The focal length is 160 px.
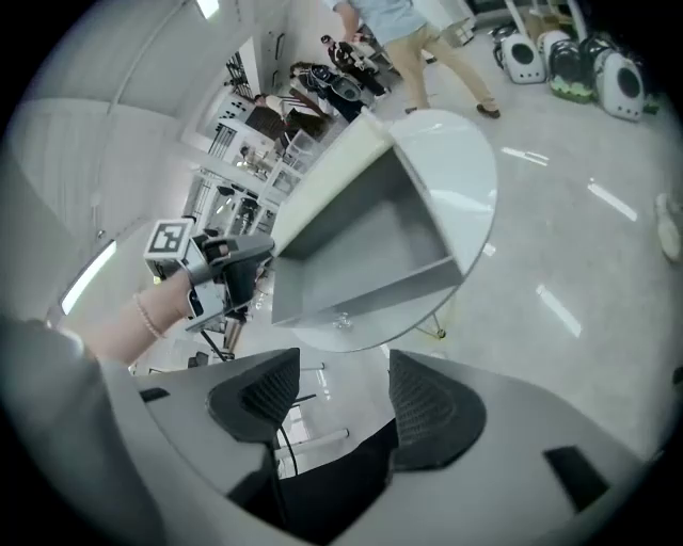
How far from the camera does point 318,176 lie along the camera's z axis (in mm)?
227

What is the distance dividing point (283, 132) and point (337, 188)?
2.29 m

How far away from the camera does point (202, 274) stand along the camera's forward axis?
163 millimetres

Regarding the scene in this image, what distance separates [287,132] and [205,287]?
2318mm

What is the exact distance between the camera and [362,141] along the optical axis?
0.16 m

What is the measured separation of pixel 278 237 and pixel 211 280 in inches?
5.03

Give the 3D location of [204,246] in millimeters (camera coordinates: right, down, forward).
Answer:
(-192, -35, 180)

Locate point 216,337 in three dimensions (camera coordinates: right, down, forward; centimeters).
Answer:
(-399.4, 206.2, 405.6)

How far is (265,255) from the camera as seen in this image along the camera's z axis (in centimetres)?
25.8

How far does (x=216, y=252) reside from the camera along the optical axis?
7.51 inches

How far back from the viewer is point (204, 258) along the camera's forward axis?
0.543ft

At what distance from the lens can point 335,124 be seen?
2419mm

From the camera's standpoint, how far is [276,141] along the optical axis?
11.261 ft

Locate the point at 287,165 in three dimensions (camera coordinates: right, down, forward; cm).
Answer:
(-66.8, -126.8, 165.9)

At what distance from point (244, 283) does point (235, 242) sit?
6.7cm

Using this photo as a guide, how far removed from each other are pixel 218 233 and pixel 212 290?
295.5 cm

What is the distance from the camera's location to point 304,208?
0.22 m
